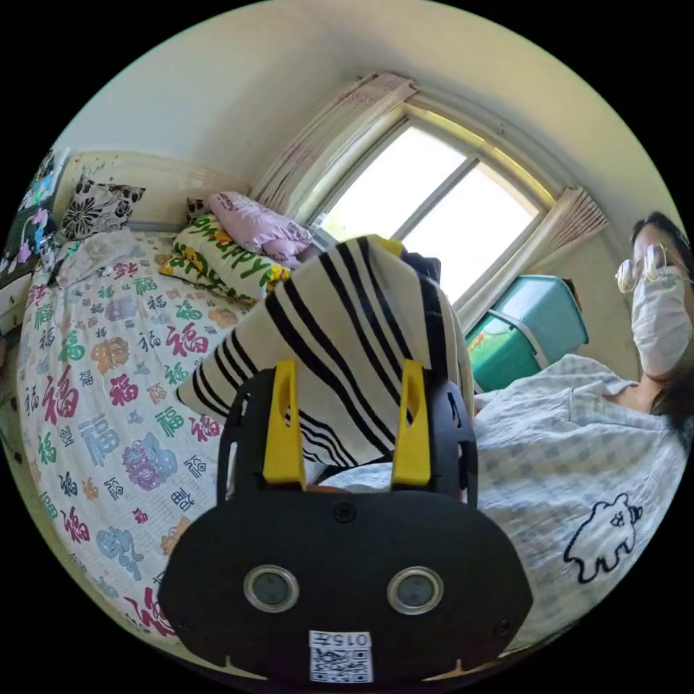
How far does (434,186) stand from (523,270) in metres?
1.106

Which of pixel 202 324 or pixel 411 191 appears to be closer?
pixel 202 324

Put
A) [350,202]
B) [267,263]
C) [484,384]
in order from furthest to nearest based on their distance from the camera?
[350,202]
[267,263]
[484,384]

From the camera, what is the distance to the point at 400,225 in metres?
1.586

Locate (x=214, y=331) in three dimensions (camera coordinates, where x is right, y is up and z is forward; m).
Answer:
(-0.807, 0.128, 1.036)

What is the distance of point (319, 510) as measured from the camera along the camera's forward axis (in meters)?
0.046

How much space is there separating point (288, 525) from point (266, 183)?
2.534m

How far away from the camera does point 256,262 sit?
3.908 feet

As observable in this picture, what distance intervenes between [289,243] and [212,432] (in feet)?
4.367

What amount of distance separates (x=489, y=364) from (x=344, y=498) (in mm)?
1007

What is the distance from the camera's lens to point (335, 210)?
1771mm

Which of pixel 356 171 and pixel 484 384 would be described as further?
pixel 356 171

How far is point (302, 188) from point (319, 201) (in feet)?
0.812

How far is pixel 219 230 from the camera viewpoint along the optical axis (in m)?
1.170

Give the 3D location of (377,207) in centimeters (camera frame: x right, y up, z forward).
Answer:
(25.4, 138.3, 162.4)

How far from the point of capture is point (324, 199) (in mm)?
1740

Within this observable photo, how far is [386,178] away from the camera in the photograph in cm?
151.8

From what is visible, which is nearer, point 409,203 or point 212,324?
point 212,324

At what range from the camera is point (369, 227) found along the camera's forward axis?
1.698m

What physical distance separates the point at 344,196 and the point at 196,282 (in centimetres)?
160.2

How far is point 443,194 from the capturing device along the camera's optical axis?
1351 millimetres

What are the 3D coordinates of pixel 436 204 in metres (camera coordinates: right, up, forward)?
(0.748, 1.296, 1.402)

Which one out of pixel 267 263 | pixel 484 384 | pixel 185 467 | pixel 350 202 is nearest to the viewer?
pixel 185 467
